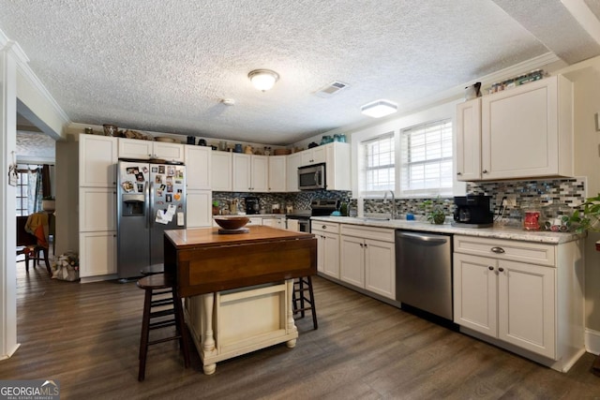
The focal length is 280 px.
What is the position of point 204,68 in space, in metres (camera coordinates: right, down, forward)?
(-0.89, -1.22, 2.60)

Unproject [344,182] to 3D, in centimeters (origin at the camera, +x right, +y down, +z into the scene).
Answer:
(71, -28, 442)

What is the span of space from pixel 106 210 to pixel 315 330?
3481 millimetres

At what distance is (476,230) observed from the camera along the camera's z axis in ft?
7.38

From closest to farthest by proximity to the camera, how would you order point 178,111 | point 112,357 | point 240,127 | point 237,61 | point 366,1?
point 366,1
point 112,357
point 237,61
point 178,111
point 240,127

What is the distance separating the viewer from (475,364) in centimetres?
194

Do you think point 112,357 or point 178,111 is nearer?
point 112,357

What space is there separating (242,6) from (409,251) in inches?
95.9

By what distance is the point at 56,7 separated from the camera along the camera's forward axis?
70.3 inches

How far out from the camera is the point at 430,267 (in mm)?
2525

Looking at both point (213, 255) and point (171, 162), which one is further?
point (171, 162)

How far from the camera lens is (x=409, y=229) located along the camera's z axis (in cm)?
273

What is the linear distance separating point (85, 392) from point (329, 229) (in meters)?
2.84

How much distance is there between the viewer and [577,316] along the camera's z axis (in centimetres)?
204

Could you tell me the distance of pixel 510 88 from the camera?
2.33 m

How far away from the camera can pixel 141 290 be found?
3549mm

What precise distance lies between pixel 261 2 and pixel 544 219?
276cm

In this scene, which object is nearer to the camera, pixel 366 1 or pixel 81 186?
pixel 366 1

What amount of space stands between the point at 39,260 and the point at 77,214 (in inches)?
70.5

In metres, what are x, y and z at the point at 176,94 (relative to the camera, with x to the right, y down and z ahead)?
(-1.42, -1.22, 3.20)

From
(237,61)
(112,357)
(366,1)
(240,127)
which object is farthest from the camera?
(240,127)

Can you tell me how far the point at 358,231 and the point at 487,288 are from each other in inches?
56.4

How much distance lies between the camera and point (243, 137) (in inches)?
209
